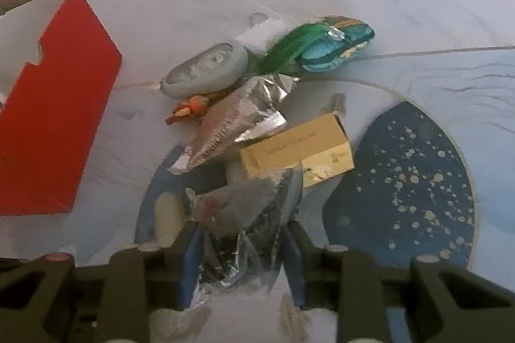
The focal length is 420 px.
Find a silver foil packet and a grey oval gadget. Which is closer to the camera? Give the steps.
Silver foil packet: at (234, 122), depth ≈ 28.7 cm
Grey oval gadget: at (206, 74), depth ≈ 33.9 cm
Comparison: 28.7 < 33.9
Answer: silver foil packet
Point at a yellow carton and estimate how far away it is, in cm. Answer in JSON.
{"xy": [297, 151], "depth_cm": 26.7}
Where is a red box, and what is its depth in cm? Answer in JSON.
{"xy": [30, 144], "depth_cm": 30.4}
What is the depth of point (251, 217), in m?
0.135
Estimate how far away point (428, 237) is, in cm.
23.3
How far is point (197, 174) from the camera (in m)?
0.322
